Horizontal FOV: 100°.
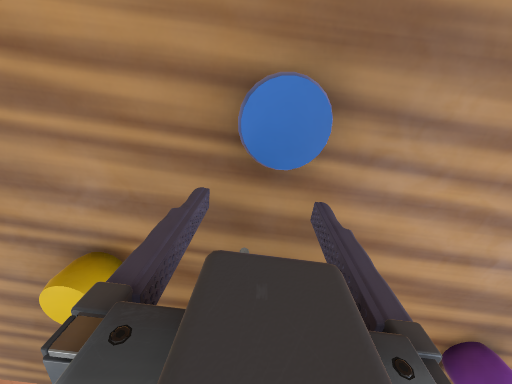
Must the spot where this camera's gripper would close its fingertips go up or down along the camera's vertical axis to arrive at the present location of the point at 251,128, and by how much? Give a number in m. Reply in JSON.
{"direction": "up", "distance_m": 0.053}

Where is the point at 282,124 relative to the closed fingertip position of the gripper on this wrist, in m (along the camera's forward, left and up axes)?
(-0.024, -0.014, 0.055)

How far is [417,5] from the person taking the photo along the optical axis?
15.9 centimetres

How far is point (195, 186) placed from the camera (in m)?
0.221

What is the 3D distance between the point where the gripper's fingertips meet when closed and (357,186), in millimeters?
109

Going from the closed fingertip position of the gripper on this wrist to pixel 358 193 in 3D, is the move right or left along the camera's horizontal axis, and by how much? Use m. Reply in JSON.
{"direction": "right", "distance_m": 0.100}

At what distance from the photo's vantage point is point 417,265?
0.248 m

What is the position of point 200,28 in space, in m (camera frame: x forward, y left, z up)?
(0.169, 0.044, 0.129)

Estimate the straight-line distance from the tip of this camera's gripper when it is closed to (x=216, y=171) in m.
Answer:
0.070

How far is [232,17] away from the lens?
16.6cm

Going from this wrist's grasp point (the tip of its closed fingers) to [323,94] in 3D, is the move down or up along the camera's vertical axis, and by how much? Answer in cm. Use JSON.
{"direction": "up", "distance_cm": 7.2}

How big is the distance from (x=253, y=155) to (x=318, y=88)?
6.0cm

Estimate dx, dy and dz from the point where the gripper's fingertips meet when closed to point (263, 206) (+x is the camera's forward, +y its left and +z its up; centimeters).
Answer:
(5.9, -0.4, -0.6)

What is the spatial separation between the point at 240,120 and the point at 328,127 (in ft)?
0.196

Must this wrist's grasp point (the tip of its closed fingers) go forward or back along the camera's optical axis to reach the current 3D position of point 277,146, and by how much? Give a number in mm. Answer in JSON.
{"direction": "back", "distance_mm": 18}

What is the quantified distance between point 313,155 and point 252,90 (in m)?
0.060

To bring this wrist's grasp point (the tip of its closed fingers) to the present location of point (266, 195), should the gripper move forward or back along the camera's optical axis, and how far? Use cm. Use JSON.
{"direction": "forward", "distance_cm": 5.4}

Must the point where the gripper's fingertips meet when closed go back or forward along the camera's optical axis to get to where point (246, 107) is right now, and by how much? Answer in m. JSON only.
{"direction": "back", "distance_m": 0.027}

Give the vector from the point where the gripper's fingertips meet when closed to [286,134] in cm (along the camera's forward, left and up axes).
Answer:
(-2.2, -1.7, 4.9)

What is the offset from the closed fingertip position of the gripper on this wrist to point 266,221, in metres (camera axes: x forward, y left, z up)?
(0.065, -0.008, -0.022)
